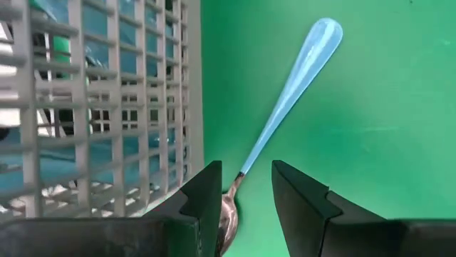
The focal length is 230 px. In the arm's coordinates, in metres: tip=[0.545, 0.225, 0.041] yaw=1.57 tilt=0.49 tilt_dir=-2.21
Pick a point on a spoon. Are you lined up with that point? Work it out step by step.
Spoon: pixel (289, 96)
Where the gripper would land: (270, 158)
Gap right in the picture ≈ 0.012 m
Gap up in the picture ≈ 0.037 m
Picture right, in the arm's axes = (cos(yaw), sin(yaw)) = (cos(1.57), sin(1.57)) = (0.001, 1.000)
Picture up, in the arm's axes = (-sin(yaw), cos(yaw)) = (-1.000, 0.001)
Move = gap right × picture right + gap up × picture up = 0.012 × (0.001, 1.000) + 0.037 × (-1.000, 0.001) = (-0.037, 0.012) m
New position = tip + move = (0.545, 0.225) + (-0.037, 0.012) = (0.508, 0.237) m
Distance to move = √((-0.037)² + 0.012²) = 0.039 m
Lined up (within 0.02 m)? 0.039 ≥ 0.02, so no
